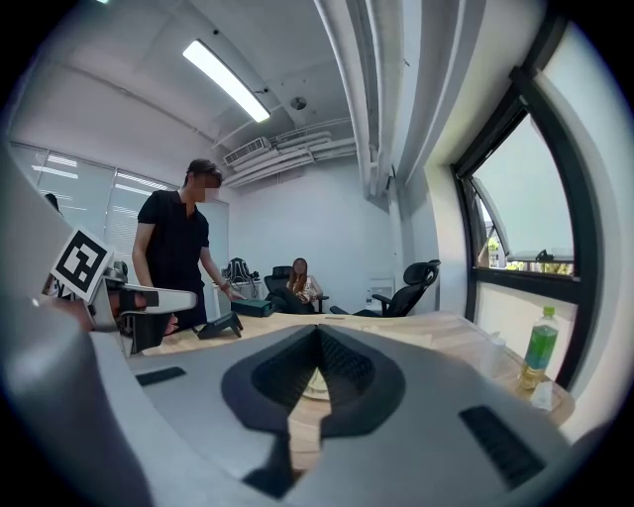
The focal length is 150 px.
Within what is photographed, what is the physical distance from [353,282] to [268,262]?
1.456 m

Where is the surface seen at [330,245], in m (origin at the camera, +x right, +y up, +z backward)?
(0.219, 0.082, -2.250)

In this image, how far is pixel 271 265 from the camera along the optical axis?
252.5 centimetres

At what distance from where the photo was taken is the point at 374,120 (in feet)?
5.391

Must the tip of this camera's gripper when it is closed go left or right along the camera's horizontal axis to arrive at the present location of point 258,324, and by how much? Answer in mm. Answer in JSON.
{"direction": "left", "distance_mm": 309}

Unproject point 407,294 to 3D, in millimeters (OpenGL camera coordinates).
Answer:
(538, -259, -777)

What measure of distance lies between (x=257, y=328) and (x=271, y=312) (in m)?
0.232

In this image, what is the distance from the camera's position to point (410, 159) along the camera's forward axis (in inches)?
47.07

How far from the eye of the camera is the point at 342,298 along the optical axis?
2128mm

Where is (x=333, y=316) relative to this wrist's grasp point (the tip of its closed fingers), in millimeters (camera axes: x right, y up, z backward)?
(109, -334, -723)

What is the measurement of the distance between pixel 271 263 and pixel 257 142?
1.993m

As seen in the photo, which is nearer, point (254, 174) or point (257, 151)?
point (257, 151)

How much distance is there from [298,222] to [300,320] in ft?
6.135

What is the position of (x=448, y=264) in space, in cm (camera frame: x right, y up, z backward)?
(98.7, -10.8, -89.7)

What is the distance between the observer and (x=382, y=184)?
1663mm

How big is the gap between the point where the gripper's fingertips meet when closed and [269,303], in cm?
94.2

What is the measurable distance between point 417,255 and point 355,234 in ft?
3.042

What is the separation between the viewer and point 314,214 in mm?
2371

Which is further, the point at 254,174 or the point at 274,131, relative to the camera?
the point at 254,174

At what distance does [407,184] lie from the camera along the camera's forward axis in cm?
154.2

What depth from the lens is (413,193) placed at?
138.6 cm

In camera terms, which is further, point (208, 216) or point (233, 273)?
point (208, 216)

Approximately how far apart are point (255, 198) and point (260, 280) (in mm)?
1630

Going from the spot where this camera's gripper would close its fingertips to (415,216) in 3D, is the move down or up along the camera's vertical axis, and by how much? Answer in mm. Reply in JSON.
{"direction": "up", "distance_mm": 424}

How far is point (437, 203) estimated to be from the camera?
935mm
